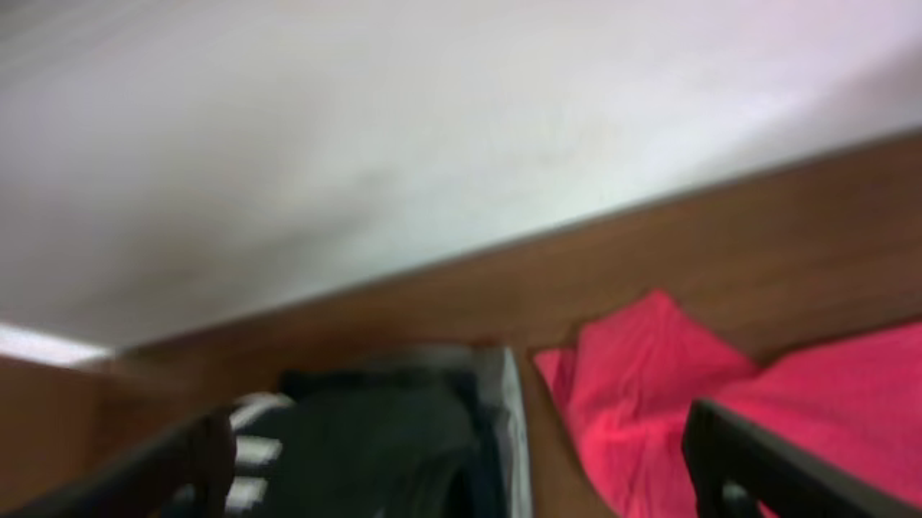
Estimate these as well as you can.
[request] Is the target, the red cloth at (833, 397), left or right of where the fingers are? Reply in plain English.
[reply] The side of the gripper that the red cloth at (833, 397) is on is the right.
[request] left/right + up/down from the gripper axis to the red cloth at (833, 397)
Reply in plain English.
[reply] To center the red cloth at (833, 397) on the tool axis, the gripper moves 30.4 cm to the right and 19.6 cm down.
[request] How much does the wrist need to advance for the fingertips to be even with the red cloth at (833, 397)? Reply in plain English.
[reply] For the fingertips to be even with the red cloth at (833, 397), the arm must advance 22.0 cm.
